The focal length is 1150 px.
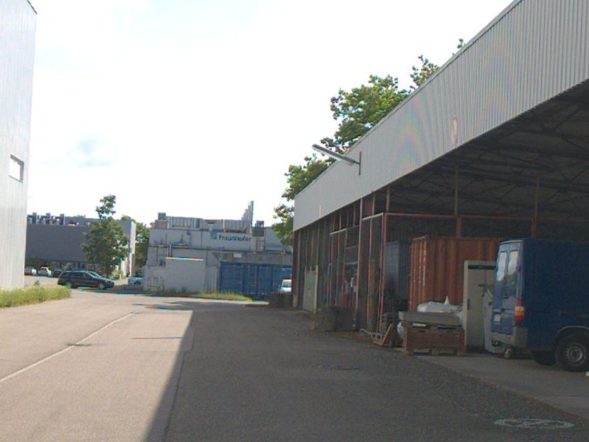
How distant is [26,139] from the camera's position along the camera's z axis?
195 ft

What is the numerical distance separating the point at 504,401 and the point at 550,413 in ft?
4.26

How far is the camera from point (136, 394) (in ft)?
48.0

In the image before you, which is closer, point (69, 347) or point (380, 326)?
point (69, 347)

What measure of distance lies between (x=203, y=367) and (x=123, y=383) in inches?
118

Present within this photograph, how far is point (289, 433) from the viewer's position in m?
11.3

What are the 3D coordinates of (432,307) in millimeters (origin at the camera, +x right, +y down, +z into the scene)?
(3242, 1945, 27433)

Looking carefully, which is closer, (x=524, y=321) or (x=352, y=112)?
(x=524, y=321)

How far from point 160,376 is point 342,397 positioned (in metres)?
3.49

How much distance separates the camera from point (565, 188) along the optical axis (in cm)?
3939

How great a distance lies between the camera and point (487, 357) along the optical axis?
23.7 m

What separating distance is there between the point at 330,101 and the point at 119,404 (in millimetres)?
60713

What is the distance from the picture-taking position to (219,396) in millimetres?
14818

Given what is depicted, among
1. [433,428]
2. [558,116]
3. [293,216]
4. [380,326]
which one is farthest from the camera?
[293,216]

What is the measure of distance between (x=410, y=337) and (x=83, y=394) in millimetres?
11111

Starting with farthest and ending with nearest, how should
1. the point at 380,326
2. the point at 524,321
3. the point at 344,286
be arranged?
the point at 344,286 > the point at 380,326 > the point at 524,321

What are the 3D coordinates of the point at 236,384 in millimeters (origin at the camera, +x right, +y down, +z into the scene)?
(-826, 2222, 16242)

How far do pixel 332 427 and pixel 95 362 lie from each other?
915 centimetres

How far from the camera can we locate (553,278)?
21246 mm

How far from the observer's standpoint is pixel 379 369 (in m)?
19.9

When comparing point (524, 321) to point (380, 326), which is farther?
point (380, 326)

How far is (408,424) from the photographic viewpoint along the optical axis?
1234 centimetres

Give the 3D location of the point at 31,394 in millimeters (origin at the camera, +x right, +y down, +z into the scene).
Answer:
(-3345, 2103, 14316)
